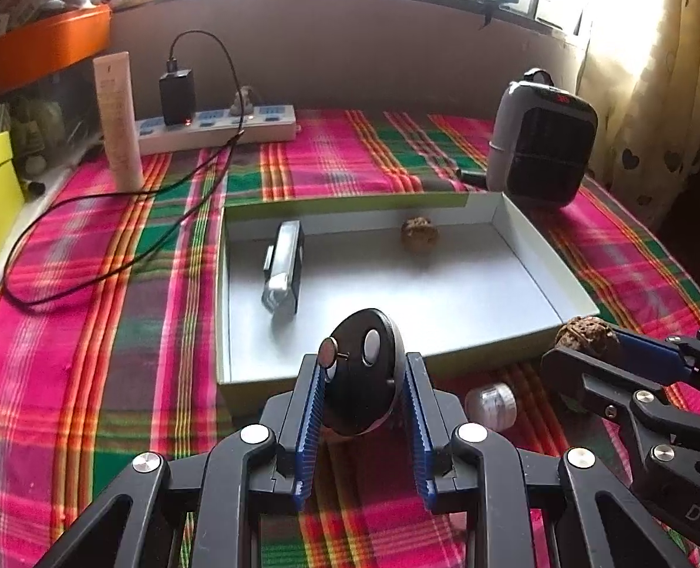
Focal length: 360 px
(1) What's the camera's distance to the spot at pixel column 545, row 396? Tell me briefly.
Solution: 8 inches from the camera.
(2) What is the distance between the camera and the spot at pixel column 144, row 39? Tell me briefly.
Solution: Estimated at 16 inches.
(3) What depth does the camera see the spot at pixel column 406, row 270 at? Tell me briefly.
Solution: Around 10 inches.
(4) What's the as-the-crow-flies distance from the spot at pixel column 144, row 39 to the spot at pixel column 637, row 450? Tell me briefly.
Solution: 28 inches or so.
(5) What's the range from the camera to the spot at pixel column 433, row 413? Answer in a sentence.
Solution: The spot at pixel column 433, row 413 sits about 3 inches away.
(6) The spot at pixel column 545, row 396 is how far from the spot at pixel column 175, row 327? Tell me briefly.
Solution: Roughly 9 inches in a straight line.
